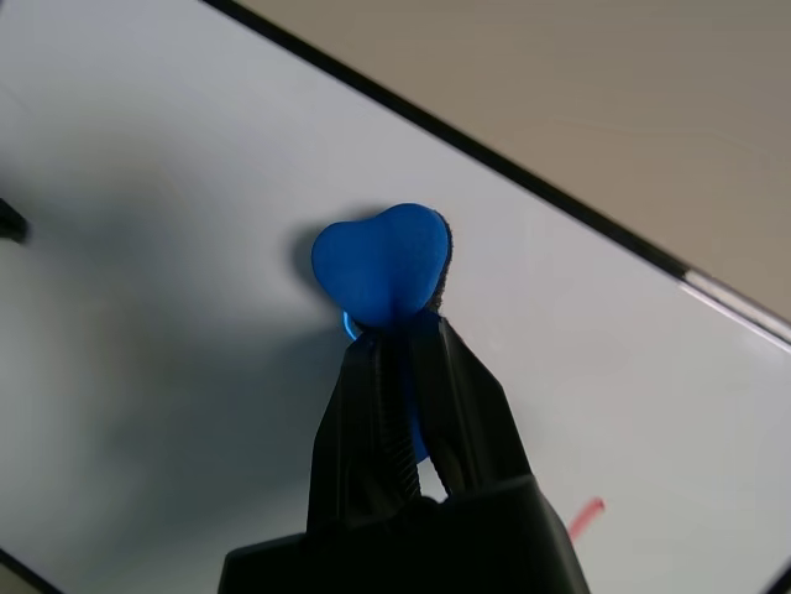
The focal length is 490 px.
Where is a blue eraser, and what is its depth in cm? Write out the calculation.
Location: (377, 260)
Edge pixels: (323, 289), (451, 245)
Size in pixels = √((451 - 323)² + (289 - 245)²) = 135 px
Physical size ≈ 3.8 cm
Distance from the camera = focal length × physical size / size in pixels = 490 × 3.8 / 135 = 13.8 cm
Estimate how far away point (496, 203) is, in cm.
17.4
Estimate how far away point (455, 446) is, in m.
0.08
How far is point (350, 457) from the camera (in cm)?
8.7
